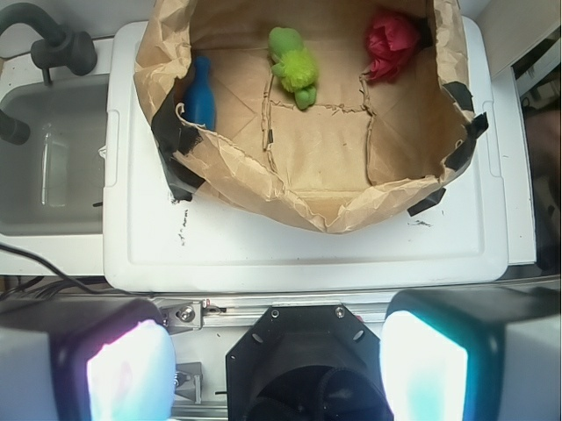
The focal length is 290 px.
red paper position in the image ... x=391, y=42
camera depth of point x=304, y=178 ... 28.7 cm
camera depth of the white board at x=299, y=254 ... 28.4 cm
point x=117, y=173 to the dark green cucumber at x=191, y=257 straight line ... Not found
